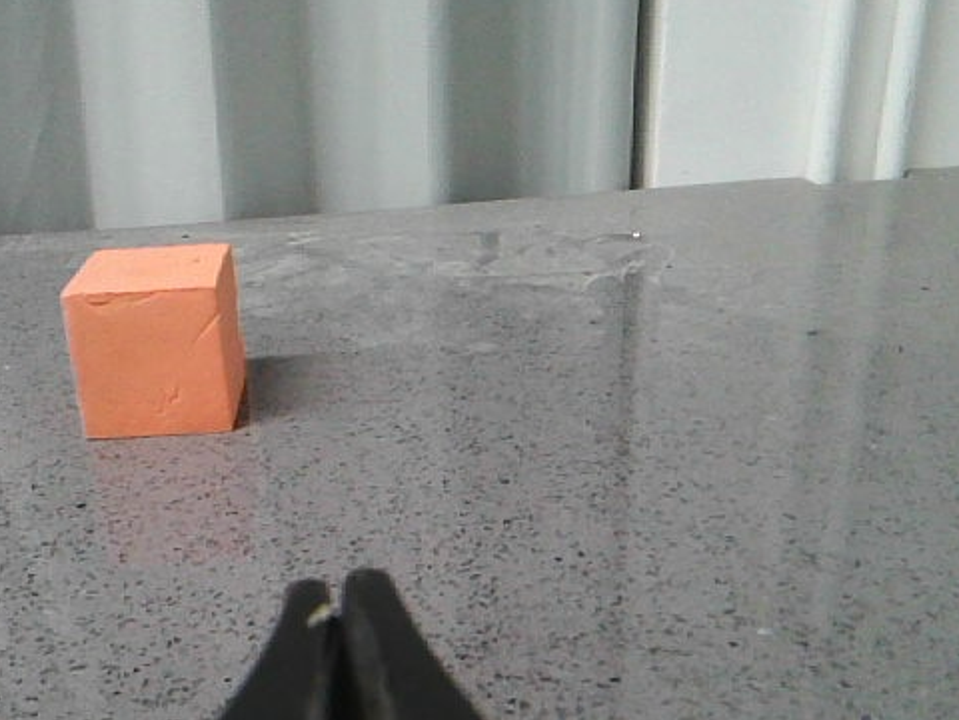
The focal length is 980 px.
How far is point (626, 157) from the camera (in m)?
0.72
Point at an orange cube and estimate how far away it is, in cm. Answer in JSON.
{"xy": [148, 313], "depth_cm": 37.7}
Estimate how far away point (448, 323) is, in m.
0.50
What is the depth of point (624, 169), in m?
0.73
